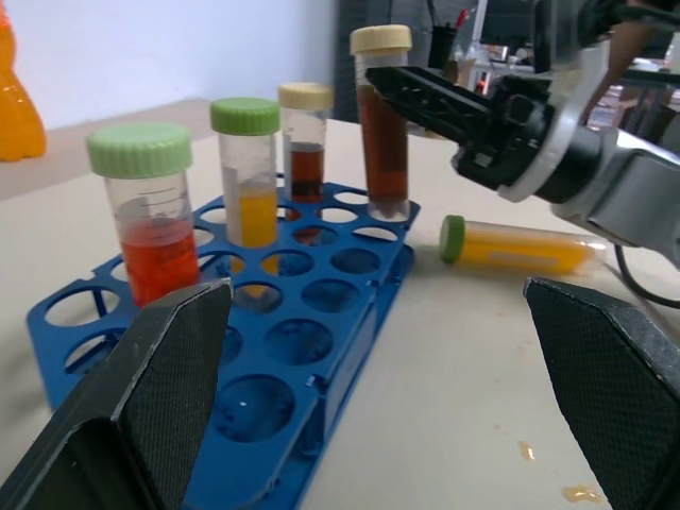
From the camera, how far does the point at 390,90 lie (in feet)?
0.759

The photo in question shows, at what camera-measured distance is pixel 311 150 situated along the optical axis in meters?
0.274

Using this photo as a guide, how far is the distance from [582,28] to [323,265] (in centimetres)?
17.9

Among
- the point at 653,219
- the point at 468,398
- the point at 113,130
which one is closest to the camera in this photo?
the point at 113,130

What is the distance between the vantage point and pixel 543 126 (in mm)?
224

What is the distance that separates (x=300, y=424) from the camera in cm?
13.4

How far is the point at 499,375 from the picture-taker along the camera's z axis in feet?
0.714

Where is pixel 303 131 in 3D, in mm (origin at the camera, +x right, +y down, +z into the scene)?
(-23, -79, 265)

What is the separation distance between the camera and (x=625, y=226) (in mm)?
243

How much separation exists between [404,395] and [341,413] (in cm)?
3.4

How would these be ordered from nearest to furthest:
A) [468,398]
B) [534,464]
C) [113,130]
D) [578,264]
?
[113,130]
[534,464]
[468,398]
[578,264]

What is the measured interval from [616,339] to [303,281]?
152 millimetres

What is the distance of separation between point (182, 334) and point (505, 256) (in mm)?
280

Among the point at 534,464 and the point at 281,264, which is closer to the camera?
the point at 534,464

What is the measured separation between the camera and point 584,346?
0.077m

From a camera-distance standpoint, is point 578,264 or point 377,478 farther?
point 578,264

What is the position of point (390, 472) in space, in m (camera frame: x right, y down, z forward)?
(0.021, 0.087, 0.168)

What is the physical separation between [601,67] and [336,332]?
0.193m

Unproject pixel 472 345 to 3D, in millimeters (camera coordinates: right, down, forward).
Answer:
(75, 51, 237)

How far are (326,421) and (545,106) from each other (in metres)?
0.198

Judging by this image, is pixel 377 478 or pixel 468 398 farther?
pixel 468 398

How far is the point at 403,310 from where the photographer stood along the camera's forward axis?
0.262 meters

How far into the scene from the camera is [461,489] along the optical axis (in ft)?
0.535
